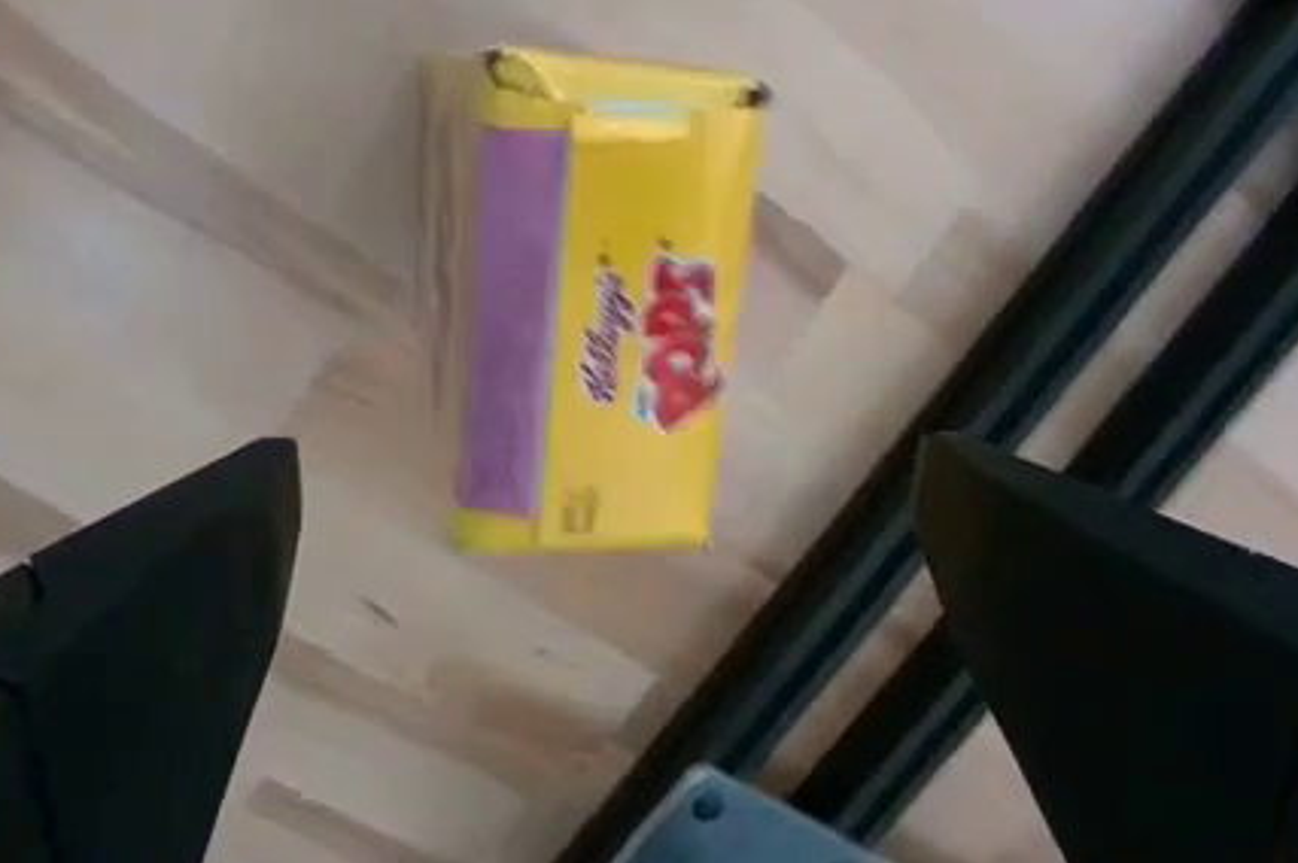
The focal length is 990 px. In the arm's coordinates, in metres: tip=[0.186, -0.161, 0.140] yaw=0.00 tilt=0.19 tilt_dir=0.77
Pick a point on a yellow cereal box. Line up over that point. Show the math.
Yellow cereal box: pixel (594, 302)
Where the gripper would land: (585, 414)
Gap right in the picture ≈ 0.001 m
Gap up in the picture ≈ 0.016 m
Picture right, in the arm's axes = (cos(yaw), sin(yaw)) = (cos(0.00), sin(0.00)) = (1.000, 0.000)
Picture up, in the arm's axes = (-sin(yaw), cos(yaw)) = (0.000, 1.000)
Move = gap right × picture right + gap up × picture up = 0.001 × (1.000, 0.000) + 0.016 × (0.000, 1.000) = (0.001, 0.016) m
New position = tip + move = (0.186, -0.161) + (0.001, 0.016) = (0.187, -0.145) m
Distance to move = √(0.001² + 0.016²) = 0.016 m
Lined up already (within 0.02 m)? 0.016 < 0.02, so yes
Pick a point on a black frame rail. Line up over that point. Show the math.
Black frame rail: pixel (1153, 235)
Where the gripper would land: (585, 414)
Gap right in the picture ≈ 0.181 m
Gap up in the picture ≈ 0.006 m
Picture right, in the arm's axes = (cos(yaw), sin(yaw)) = (cos(0.00), sin(0.00)) = (1.000, 0.000)
Picture up, in the arm's axes = (-sin(yaw), cos(yaw)) = (0.000, 1.000)
Move = gap right × picture right + gap up × picture up = 0.181 × (1.000, 0.000) + 0.006 × (0.000, 1.000) = (0.181, 0.006) m
New position = tip + move = (0.186, -0.161) + (0.181, 0.006) = (0.367, -0.155) m
Distance to move = √(0.181² + 0.006²) = 0.181 m
Lined up already (within 0.02 m)? 0.181 ≥ 0.02, so no
